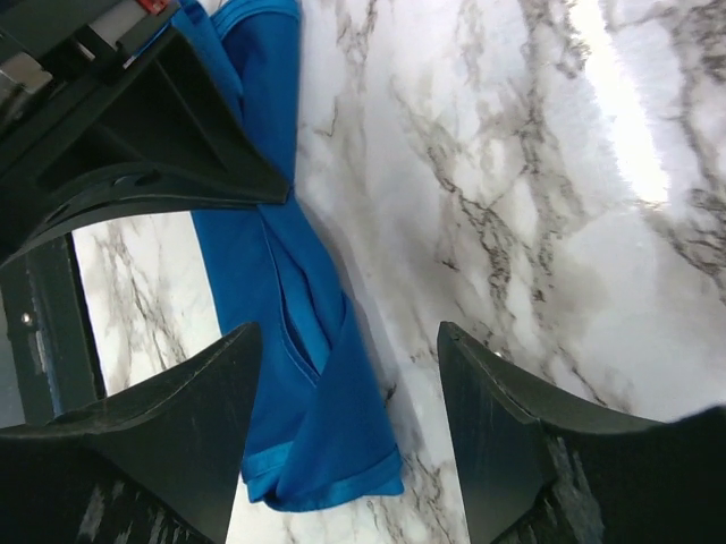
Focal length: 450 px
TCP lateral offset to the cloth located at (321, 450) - left: 1.3 centimeters
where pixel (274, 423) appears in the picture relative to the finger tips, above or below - below
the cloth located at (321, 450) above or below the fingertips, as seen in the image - below
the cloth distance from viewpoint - 18.8 centimeters
